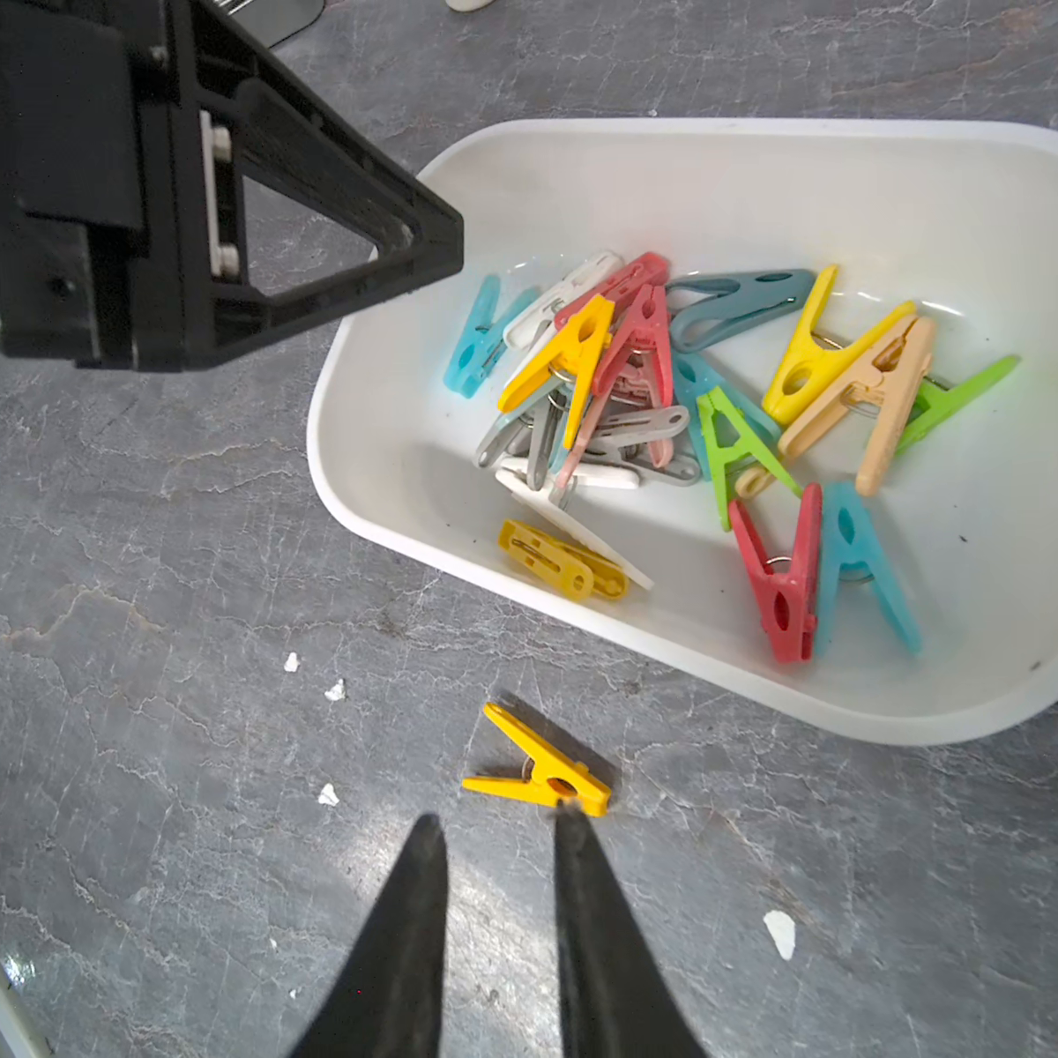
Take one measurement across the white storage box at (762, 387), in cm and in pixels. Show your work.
Actual size ≈ 16.3 cm
Edges: (655, 658), (868, 122)
Size in pixels = √((868 - 655)² + (658 - 122)²) = 577 px
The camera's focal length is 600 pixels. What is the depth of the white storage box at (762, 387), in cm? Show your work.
Distance = focal length · actual size / size in pixels = 600 · 16.3 / 577 = 16.9 cm
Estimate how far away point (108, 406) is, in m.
0.41
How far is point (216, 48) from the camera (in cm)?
11.3
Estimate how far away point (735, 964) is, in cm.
19.2
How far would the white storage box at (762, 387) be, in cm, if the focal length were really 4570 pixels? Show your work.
Distance = focal length · actual size / size in pixels = 4570 · 16.3 / 577 = 129.1 cm
